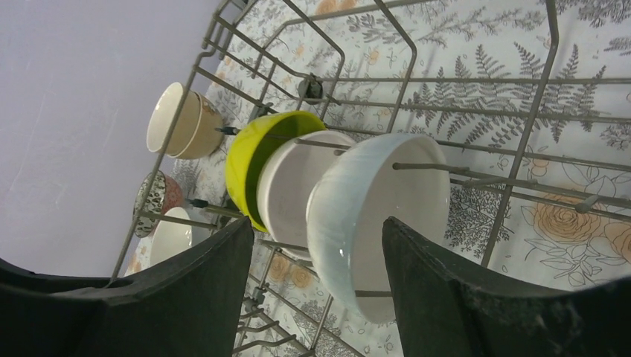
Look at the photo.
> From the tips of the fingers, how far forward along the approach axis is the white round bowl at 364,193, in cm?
1.5
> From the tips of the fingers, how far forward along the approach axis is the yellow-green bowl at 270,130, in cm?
11.3
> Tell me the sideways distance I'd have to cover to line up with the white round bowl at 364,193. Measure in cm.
2.3 right
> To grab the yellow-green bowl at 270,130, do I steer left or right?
left
